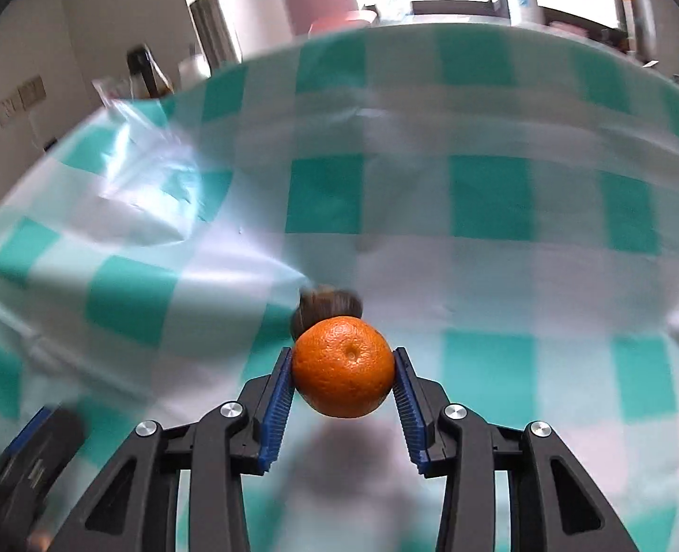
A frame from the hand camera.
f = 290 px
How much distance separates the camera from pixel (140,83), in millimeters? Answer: 314
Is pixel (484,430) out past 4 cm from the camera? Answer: yep
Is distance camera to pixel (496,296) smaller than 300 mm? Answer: yep
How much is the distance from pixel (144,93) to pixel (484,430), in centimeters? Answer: 56.8
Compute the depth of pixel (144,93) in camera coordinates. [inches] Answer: 12.9
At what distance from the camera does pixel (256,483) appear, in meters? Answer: 0.106
